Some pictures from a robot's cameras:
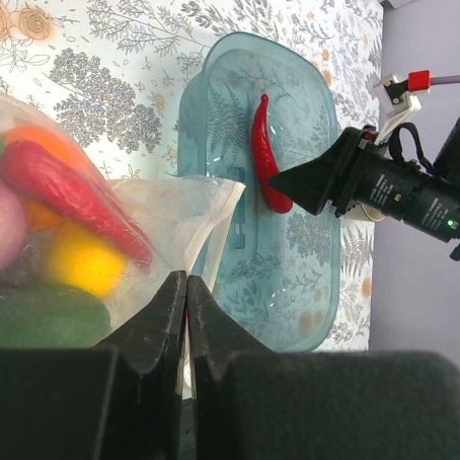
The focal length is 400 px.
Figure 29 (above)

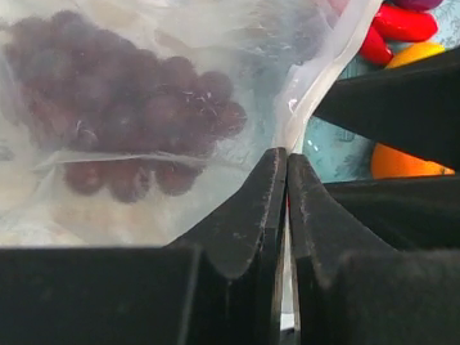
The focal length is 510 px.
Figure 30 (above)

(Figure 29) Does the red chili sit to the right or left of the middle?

Left

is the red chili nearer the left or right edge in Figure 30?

Right

